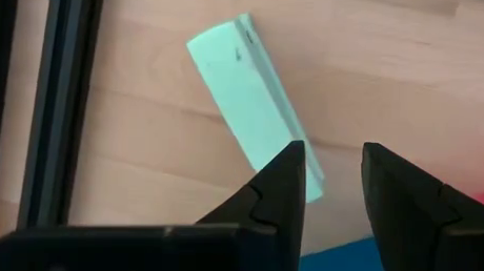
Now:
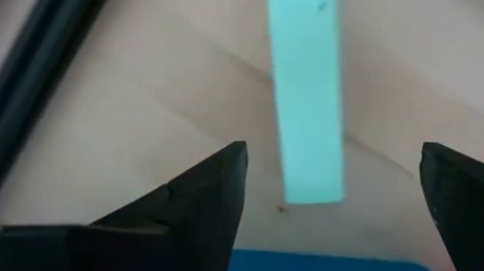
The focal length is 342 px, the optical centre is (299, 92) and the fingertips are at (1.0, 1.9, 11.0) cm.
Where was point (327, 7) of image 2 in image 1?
[243, 56]
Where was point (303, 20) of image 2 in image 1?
[228, 72]
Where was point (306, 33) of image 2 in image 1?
[230, 80]
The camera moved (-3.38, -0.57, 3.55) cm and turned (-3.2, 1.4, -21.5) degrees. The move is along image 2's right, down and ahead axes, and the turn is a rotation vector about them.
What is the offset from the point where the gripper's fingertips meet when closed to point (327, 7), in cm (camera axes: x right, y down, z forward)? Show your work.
Match in image 1: (243, 56)
Lens distortion: small
Corrected for the turn = (243, 56) rotated by (3.2, -1.4, 21.5) degrees = (255, 17)
Parallax in x = 255 - 327 = -72 px
Pixels from centre = 255 - 299 = -44 px
Depth = (focal length * move right - pixels from centre * move ahead) / parallax = (342 * (-3.38) - (-44) * 3.55) / (-72) = (-1155.96 - (-156.2)) / (-72) = -999.76 / (-72) = 13.9 cm
Right of the camera = (x - centre x) * depth / focal length = (327 - 299) * 13.9 / 342 = 1.1 cm
Down from the camera = (y - centre y) * depth / focal length = (7 - 92) * 13.9 / 342 = -3.5 cm
Offset = (right, down, depth) - fingertips = (1.1, -3.5, 13.9) - (1.0, 1.9, 11.0) = (0.1, -5.4, 2.9) cm
Between the fingers? no
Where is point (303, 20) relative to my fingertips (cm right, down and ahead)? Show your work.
Match in image 1: (228, 72)
Lens distortion: small
Corrected for the turn = (228, 72) rotated by (3.2, -1.4, 21.5) degrees = (235, 26)
Parallax in x = 235 - 303 = -68 px
Pixels from centre = 235 - 299 = -64 px
Depth = (focal length * move right - pixels from centre * move ahead) / parallax = (342 * (-3.38) - (-64) * 3.55) / (-68) = (-1155.96 - (-227.2)) / (-68) = -928.76 / (-68) = 13.7 cm
Right of the camera = (x - centre x) * depth / focal length = (303 - 299) * 13.7 / 342 = 0.2 cm
Down from the camera = (y - centre y) * depth / focal length = (20 - 92) * 13.7 / 342 = -2.9 cm
Offset = (right, down, depth) - fingertips = (0.2, -2.9, 13.7) - (1.0, 1.9, 11.0) = (-0.8, -4.8, 2.7) cm
Between the fingers? no
